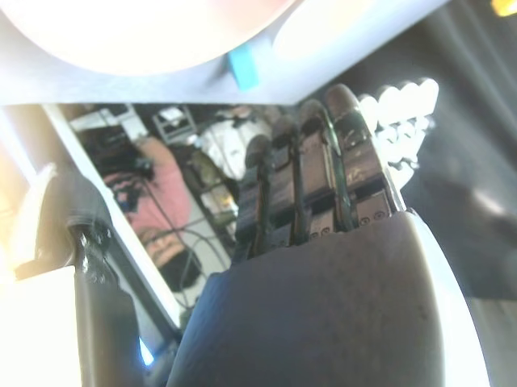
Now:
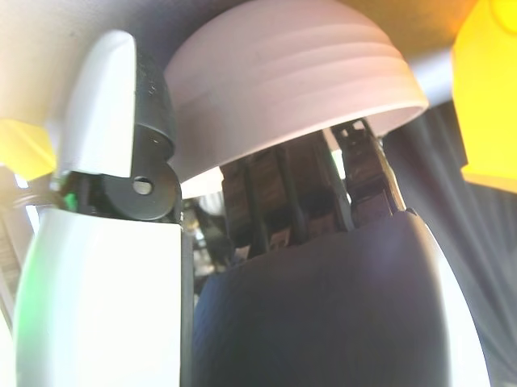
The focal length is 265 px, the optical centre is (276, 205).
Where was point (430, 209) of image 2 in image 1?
[471, 122]
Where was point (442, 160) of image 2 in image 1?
[479, 59]
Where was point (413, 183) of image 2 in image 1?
[447, 96]
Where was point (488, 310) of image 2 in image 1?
out of view
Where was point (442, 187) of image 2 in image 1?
[483, 93]
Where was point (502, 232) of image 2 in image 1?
out of view
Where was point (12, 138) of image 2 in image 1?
out of view
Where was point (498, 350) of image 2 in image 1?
out of view
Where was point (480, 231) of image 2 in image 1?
out of view
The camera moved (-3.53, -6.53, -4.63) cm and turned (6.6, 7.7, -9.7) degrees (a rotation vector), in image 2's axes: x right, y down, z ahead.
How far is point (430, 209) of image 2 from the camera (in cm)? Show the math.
Match in image 1: (471, 122)
Lens distortion: small
Without the rotation = (471, 122) rotated by (-6.6, -7.7, 9.7) degrees = (425, 187)
Disparity in y = 187 − 209 = -22 px
Pixels from centre = 187 − 205 = -18 px
Depth = (focal length × move down − pixels from centre × move ahead) / disparity = (265 × (-6.53) − (-18) × (-4.63)) / (-22) = (-1730.45 − 83.34) / (-22) = -1813.79 / (-22) = 82.4 cm
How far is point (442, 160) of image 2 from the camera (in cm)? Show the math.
Match in image 1: (479, 59)
Lens distortion: small
Without the rotation = (479, 59) rotated by (-6.6, -7.7, 9.7) degrees = (436, 135)
Disparity in y = 135 − 160 = -25 px
Pixels from centre = 135 − 205 = -70 px
Depth = (focal length × move down − pixels from centre × move ahead) / disparity = (265 × (-6.53) − (-70) × (-4.63)) / (-25) = (-1730.45 − 324.1) / (-25) = -2054.55 / (-25) = 82.2 cm
